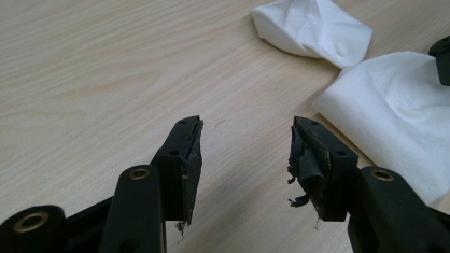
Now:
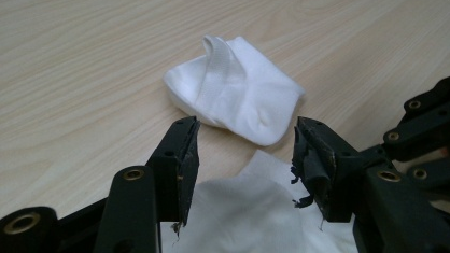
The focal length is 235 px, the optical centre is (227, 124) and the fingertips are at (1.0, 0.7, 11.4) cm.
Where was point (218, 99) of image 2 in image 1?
[303, 28]
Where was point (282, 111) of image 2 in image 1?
[358, 42]
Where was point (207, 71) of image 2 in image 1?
[290, 7]
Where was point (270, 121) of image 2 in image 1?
[346, 51]
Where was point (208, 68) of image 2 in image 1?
[291, 4]
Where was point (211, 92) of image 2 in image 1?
[296, 23]
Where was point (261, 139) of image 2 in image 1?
[341, 63]
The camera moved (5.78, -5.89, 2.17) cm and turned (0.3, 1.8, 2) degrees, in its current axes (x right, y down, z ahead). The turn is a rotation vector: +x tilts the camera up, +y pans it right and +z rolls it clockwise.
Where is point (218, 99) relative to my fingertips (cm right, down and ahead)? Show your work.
Match in image 1: (303, 28)
Lens distortion: small
Without the rotation = (303, 28) rotated by (-0.3, -1.8, -2) degrees = (291, 28)
Shift in x = 291 - 218 = 73 px
Pixels from centre = 291 - 227 = 64 px
Depth = (focal length * move right - pixels from centre * move ahead) / shift = (235 * 5.78 - 64 * 2.17) / 73 = (1358.3 - 138.88) / 73 = 1219.42 / 73 = 16.7 cm
Right of the camera = (x - centre x) * depth / focal length = (218 - 227) * 16.7 / 235 = -0.6 cm
Down from the camera = (y - centre y) * depth / focal length = (99 - 124) * 16.7 / 235 = -1.8 cm
From the fingertips = (right, down, depth) - fingertips = (-0.6, -1.8, 16.7) - (1.0, 0.7, 11.4) = (-1.6, -2.5, 5.3) cm
Between the fingers? no
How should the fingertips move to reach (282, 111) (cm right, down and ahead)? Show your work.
Match in image 1: (358, 42)
Lens distortion: small
Without the rotation = (358, 42) rotated by (-0.3, -1.8, -2) degrees = (345, 40)
Shift in y = 40 - 111 = -71 px
Pixels from centre = 40 - 124 = -84 px
Depth = (focal length * move down - pixels from centre * move ahead) / shift = (235 * (-5.89) - (-84) * 2.17) / (-71) = (-1384.15 - (-182.28)) / (-71) = -1201.87 / (-71) = 16.9 cm
Right of the camera = (x - centre x) * depth / focal length = (282 - 227) * 16.9 / 235 = 4.0 cm
Down from the camera = (y - centre y) * depth / focal length = (111 - 124) * 16.9 / 235 = -0.9 cm
From the fingertips = (right, down, depth) - fingertips = (4.0, -0.9, 16.9) - (1.0, 0.7, 11.4) = (3.0, -1.6, 5.5) cm
Between the fingers? no
